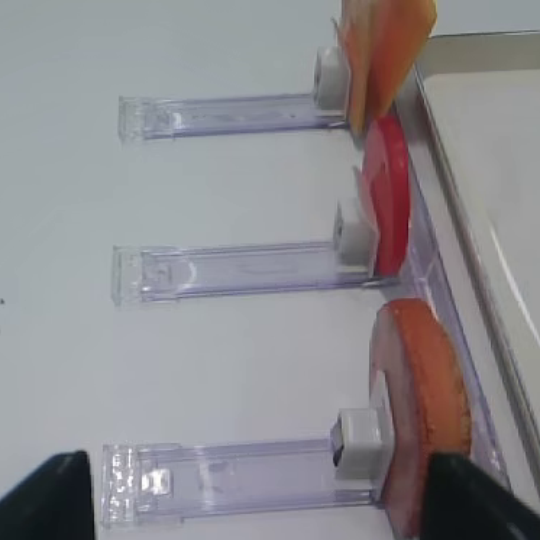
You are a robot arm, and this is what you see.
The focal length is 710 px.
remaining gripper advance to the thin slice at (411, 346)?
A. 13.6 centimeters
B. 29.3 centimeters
A.
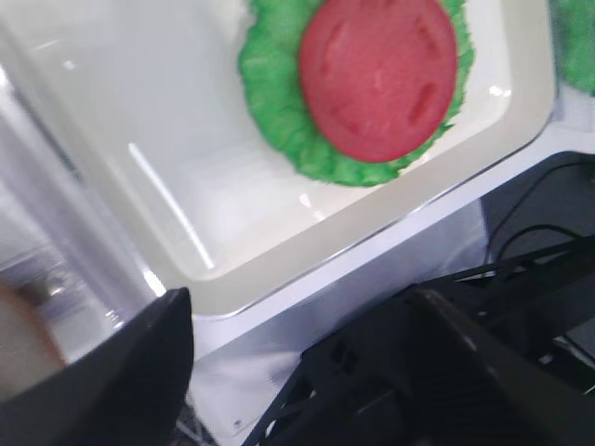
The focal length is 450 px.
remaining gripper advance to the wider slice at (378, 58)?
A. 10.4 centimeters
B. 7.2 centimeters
A.
